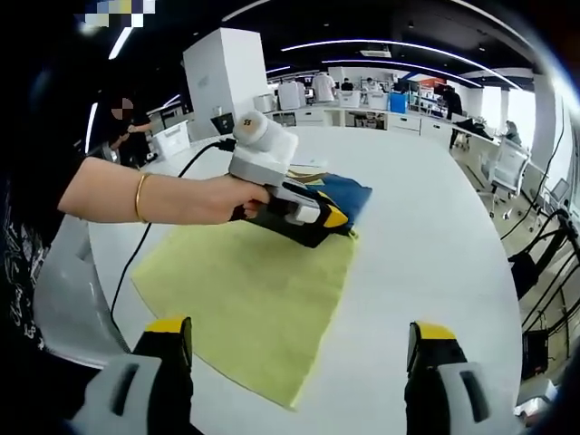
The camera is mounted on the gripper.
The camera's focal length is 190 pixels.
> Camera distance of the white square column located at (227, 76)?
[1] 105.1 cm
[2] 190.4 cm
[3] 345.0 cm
2
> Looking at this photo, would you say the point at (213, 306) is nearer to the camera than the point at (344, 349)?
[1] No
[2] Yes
1
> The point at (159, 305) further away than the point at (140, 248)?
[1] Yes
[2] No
2
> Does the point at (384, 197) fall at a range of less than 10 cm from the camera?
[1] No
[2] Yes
1
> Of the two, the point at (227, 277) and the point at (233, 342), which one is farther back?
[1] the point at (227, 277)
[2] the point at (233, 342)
1
